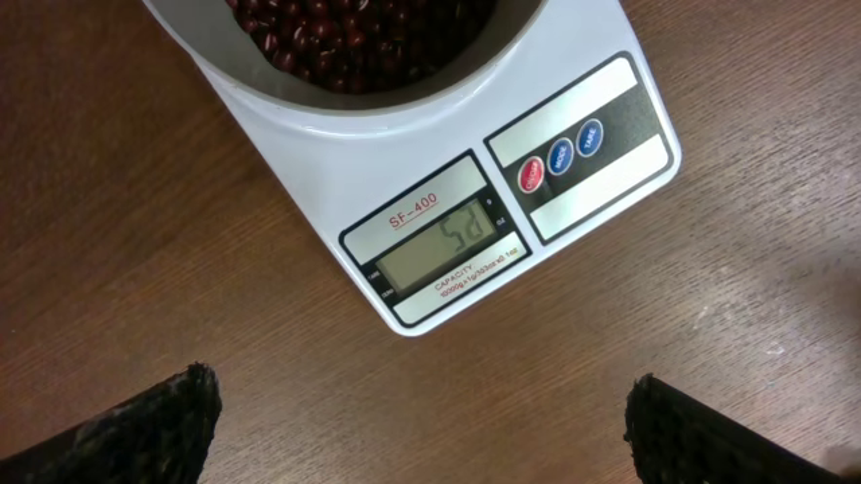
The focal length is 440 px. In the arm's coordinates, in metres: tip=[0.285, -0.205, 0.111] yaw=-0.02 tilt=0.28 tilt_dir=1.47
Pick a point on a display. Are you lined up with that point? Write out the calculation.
Display: at (452, 249)
Where the gripper would land: (424, 278)
Gap right in the picture ≈ 0.012 m
Gap up in the picture ≈ 0.014 m
Picture right, in the arm's axes = (cos(yaw), sin(yaw)) = (cos(-0.02), sin(-0.02)) = (1.000, -0.020)
Picture up, in the arm's axes = (-sin(yaw), cos(yaw)) = (0.020, 1.000)
Move = gap right * picture right + gap up * picture up = 0.012 * (1.000, -0.020) + 0.014 * (0.020, 1.000) = (0.012, 0.014) m
Goal = tip + move = (0.285, -0.205) + (0.012, 0.014) = (0.297, -0.191) m
Distance to move = sqrt(0.012^2 + 0.014^2) = 0.018 m
Lined up (within 0.02 m)? 0.018 < 0.02, so yes
